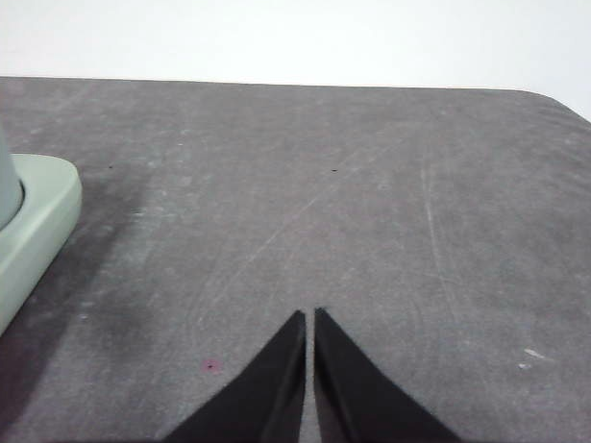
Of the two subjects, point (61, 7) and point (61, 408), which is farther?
point (61, 7)

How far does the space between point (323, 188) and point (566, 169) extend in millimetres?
278

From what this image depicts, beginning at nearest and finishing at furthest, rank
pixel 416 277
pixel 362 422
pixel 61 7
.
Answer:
pixel 362 422 < pixel 416 277 < pixel 61 7

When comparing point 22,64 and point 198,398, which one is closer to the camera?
point 198,398

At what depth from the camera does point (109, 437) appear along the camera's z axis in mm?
212

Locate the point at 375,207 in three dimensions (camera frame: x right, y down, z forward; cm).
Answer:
(7.3, -1.3, 39.4)

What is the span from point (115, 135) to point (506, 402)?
1.499ft

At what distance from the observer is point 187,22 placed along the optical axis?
0.634 metres

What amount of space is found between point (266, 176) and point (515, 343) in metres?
0.264

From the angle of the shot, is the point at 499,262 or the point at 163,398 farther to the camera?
the point at 499,262

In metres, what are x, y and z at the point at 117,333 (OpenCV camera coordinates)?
(-0.107, 0.068, 0.265)

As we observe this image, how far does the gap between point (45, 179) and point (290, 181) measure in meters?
0.208

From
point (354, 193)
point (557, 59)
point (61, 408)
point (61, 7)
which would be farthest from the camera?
point (557, 59)

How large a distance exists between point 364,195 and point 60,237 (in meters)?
0.253

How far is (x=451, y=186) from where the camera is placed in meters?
0.430

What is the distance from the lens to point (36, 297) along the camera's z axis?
287 mm

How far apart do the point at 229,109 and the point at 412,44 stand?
0.983 feet

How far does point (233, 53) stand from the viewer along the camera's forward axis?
657 mm

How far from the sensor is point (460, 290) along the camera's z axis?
0.305 meters

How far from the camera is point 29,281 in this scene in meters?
0.256

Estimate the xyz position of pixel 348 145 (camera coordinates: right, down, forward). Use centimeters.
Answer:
(6.2, -8.9, 50.4)

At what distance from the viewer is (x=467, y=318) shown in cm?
28.3

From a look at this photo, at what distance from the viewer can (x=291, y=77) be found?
678mm
